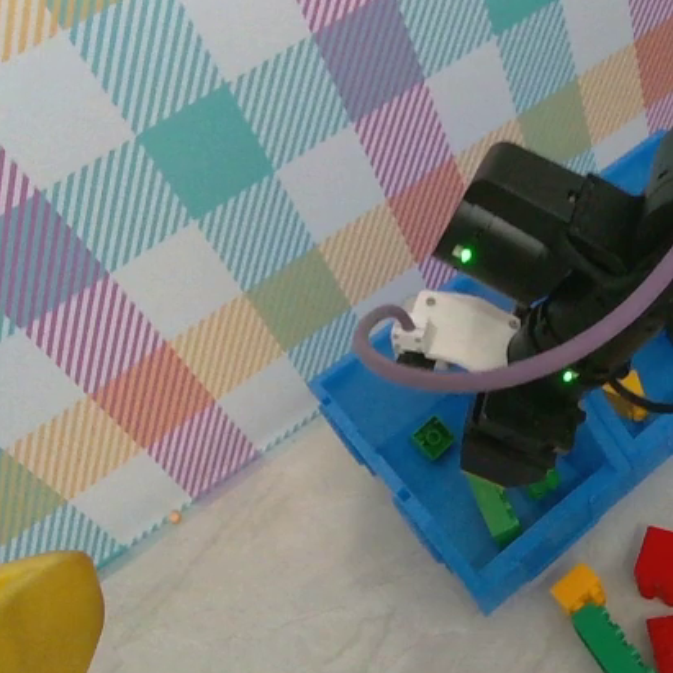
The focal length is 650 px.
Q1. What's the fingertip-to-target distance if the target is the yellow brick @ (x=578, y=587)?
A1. roughly 40.1 centimeters

